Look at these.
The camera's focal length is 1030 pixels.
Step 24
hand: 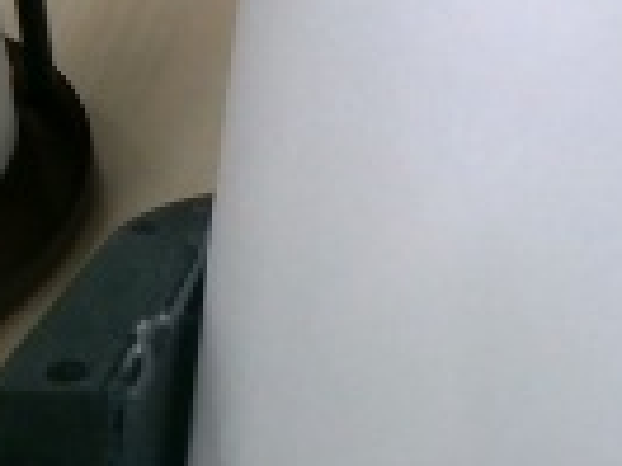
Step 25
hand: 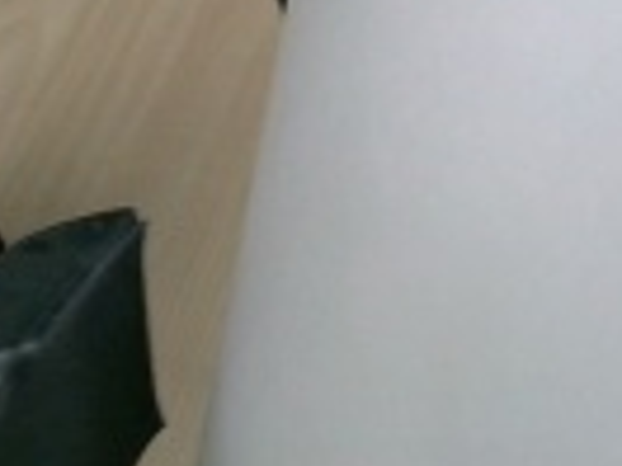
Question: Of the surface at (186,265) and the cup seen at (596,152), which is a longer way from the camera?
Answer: the surface at (186,265)

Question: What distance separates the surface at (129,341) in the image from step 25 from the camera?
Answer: roughly 9.5 centimetres

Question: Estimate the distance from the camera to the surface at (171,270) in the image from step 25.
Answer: roughly 26.2 centimetres

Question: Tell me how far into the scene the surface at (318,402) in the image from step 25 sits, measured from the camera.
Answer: roughly 6.8 centimetres

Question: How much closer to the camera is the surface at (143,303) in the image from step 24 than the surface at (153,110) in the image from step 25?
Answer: 23.7 centimetres

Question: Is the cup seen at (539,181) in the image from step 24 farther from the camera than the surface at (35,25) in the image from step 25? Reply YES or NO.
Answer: NO

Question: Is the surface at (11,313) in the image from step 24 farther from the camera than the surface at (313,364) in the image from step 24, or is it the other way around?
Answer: the surface at (11,313) in the image from step 24

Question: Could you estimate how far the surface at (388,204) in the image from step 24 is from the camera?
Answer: roughly 6.4 centimetres

